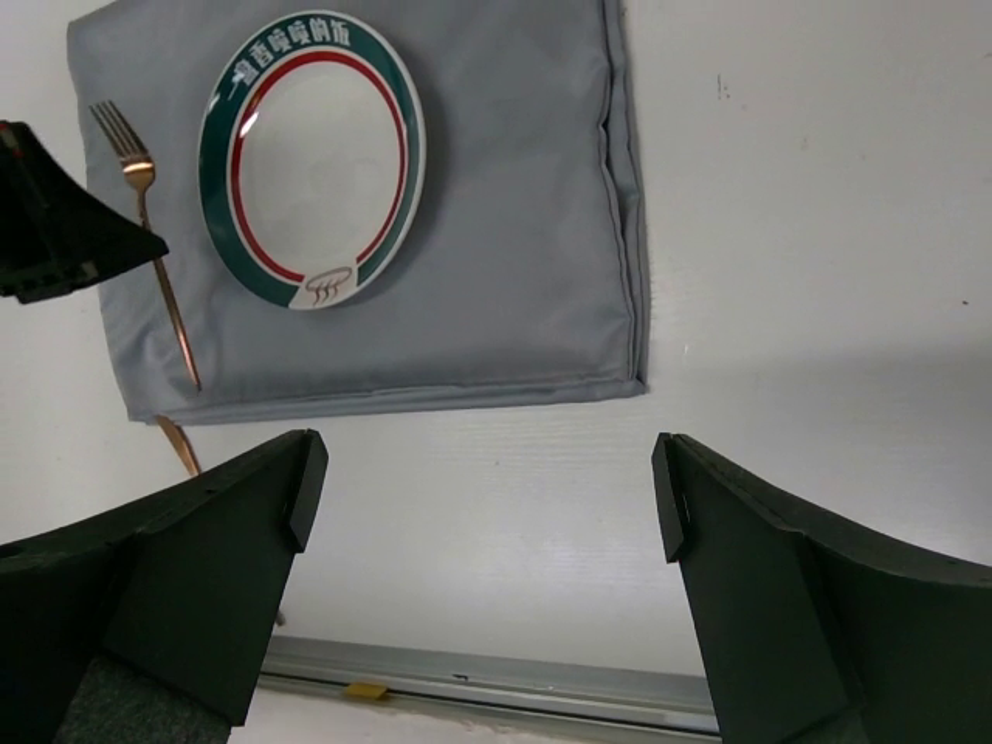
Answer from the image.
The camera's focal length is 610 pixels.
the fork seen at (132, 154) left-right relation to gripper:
left
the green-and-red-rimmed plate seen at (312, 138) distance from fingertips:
36 centimetres
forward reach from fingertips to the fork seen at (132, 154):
31 centimetres
